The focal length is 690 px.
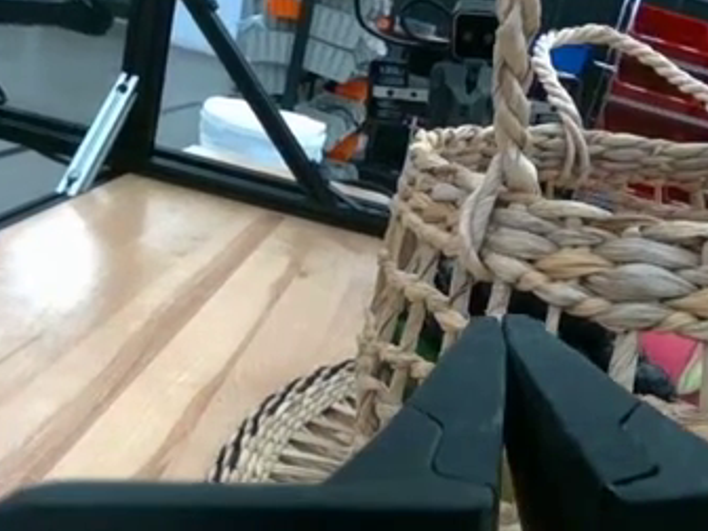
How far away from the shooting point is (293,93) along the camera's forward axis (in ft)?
8.703

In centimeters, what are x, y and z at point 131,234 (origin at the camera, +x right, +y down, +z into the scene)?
(-19.1, -2.8, 61.9)

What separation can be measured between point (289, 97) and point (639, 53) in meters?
2.315

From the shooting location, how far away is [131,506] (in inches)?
1.46

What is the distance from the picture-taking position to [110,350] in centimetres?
45.0

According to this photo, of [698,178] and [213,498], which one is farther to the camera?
[698,178]

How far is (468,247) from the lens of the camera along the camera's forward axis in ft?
0.664

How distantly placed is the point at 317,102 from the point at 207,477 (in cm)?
260.4

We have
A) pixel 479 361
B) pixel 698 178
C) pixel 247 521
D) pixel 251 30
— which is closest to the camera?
pixel 247 521

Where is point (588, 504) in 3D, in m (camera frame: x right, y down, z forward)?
(0.022, 0.022, 0.062)

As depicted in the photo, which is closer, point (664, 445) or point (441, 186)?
point (664, 445)

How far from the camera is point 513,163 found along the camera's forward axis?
19.6 centimetres

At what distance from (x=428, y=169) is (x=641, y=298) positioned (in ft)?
0.328

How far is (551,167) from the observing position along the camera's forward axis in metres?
0.393

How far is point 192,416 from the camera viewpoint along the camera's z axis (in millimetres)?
405

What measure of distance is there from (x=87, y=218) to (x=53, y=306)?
0.167m

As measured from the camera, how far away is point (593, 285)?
17.9 cm

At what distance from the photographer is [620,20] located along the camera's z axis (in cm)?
395.0

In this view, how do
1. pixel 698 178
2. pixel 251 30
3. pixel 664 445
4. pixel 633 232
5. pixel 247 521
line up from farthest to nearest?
pixel 251 30
pixel 698 178
pixel 633 232
pixel 664 445
pixel 247 521

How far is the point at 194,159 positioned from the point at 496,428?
2.543 feet

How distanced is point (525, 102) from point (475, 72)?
39.9 cm

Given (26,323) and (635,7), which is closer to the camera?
(26,323)

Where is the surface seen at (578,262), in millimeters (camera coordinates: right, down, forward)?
(62, -1, 181)
